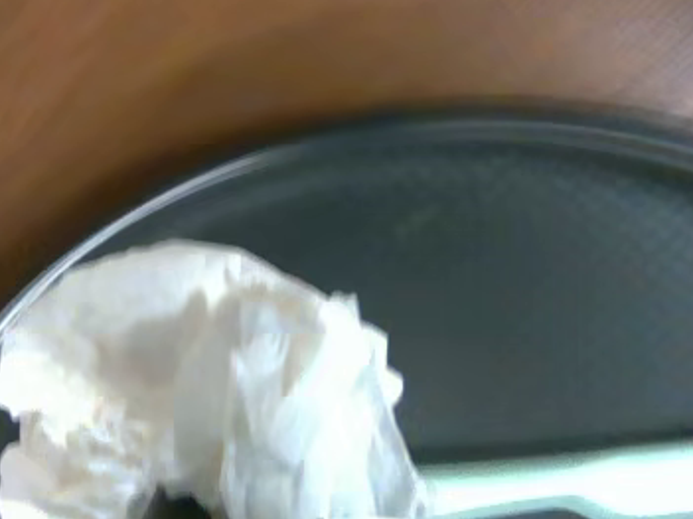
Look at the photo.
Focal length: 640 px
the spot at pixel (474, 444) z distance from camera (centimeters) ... 20.5
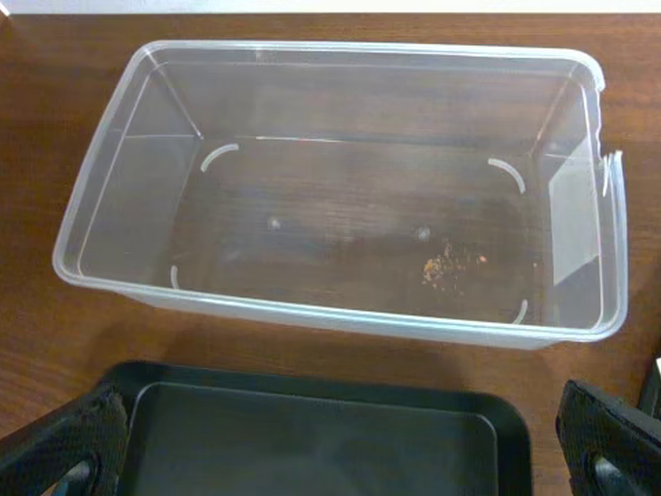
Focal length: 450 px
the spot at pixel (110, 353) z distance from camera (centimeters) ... 34.4
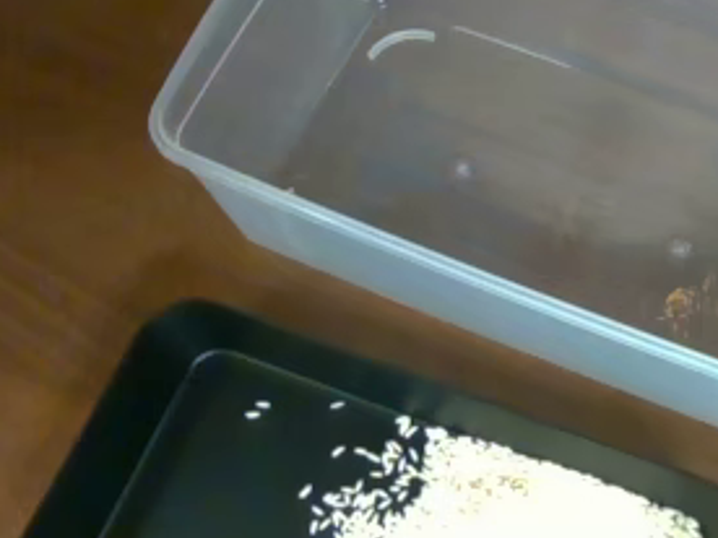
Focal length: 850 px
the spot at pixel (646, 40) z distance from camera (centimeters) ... 41.6
